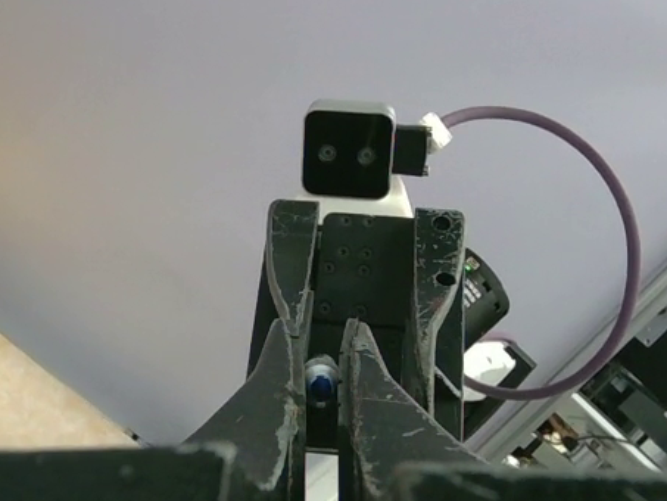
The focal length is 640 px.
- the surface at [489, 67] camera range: 758 mm
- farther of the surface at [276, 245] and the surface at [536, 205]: the surface at [536, 205]
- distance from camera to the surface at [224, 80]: 763 mm
